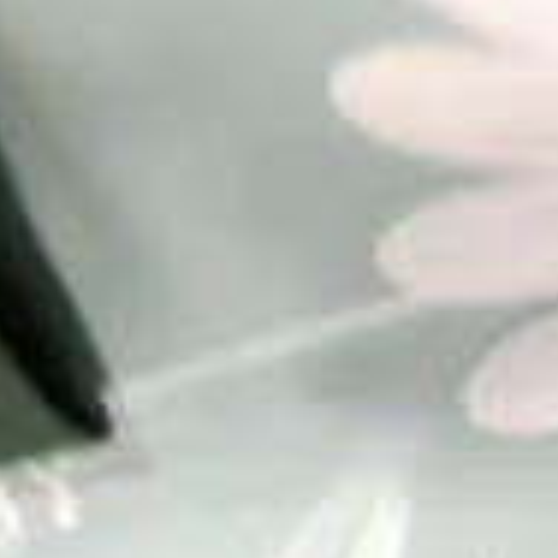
**Question:** quick check: the spot at (394, 115) or the spot at (86, 489) closer to cam?
**Answer:** spot at (394, 115)

**Question:** Distance between the spot at (471, 163) and the spot at (240, 8) please
Answer in millimeters. Just the number.
**Answer:** 36

**Question:** What is the depth value of the spot at (382, 501) (millimeters)? Just the number.
**Answer:** 209

